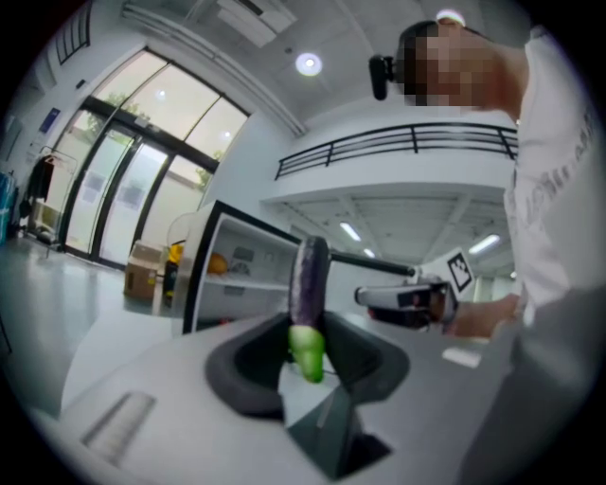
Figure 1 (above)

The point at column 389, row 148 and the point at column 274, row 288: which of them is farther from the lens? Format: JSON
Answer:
{"value": "point at column 389, row 148"}
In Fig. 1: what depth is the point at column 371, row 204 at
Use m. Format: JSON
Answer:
{"value_m": 2.62}
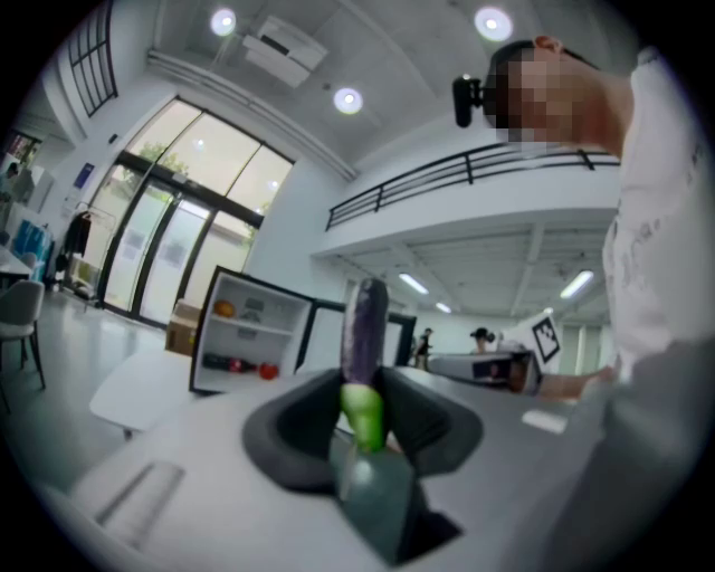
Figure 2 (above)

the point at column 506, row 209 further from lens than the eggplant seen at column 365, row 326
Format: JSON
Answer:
{"value": true}
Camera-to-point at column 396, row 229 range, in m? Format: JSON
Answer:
{"value_m": 2.12}
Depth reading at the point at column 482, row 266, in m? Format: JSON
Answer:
{"value_m": 2.68}
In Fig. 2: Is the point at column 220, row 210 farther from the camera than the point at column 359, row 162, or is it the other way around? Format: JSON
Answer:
{"value": "point at column 359, row 162"}
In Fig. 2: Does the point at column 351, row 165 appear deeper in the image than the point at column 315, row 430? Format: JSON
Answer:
{"value": true}
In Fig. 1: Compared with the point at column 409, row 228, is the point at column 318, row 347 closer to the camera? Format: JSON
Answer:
{"value": true}
